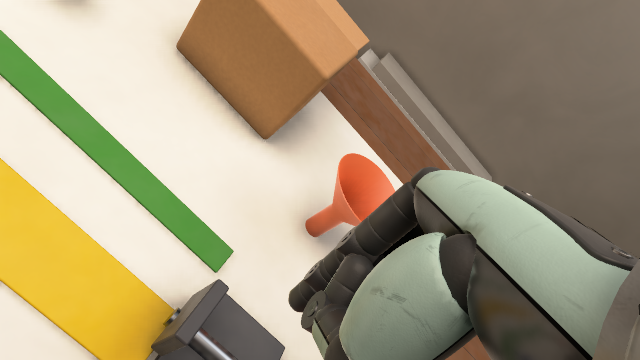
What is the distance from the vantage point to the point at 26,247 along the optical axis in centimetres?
23.0

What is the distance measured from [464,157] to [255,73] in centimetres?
157.4

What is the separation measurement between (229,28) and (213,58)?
4.5cm

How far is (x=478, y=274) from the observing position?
66 millimetres

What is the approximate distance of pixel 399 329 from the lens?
0.07 metres

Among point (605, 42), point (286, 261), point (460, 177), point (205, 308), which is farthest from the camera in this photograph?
point (605, 42)

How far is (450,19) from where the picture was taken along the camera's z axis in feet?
5.17

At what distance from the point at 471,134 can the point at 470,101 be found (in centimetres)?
18.4

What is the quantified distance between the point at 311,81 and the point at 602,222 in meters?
2.12

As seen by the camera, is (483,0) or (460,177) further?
(483,0)

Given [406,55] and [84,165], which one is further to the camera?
[406,55]

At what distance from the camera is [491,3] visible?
148.8cm

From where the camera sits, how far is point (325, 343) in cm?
9.7

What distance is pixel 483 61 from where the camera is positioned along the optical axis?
1.62 meters

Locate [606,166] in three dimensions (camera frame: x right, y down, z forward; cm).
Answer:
(141.0, -6.6, 166.2)

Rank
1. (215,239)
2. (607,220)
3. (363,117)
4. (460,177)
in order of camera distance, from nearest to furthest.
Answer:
(460,177) < (215,239) < (363,117) < (607,220)

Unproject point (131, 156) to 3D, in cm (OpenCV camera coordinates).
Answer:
(-17.4, -2.2, 31.1)

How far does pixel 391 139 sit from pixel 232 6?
0.49 meters

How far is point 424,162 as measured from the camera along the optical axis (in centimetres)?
83.2

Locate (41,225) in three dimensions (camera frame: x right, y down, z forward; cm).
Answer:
(-19.9, 3.3, 24.2)

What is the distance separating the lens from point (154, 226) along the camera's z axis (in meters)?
0.30

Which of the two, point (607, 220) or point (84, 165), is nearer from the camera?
point (84, 165)

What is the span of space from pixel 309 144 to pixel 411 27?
1.41 m
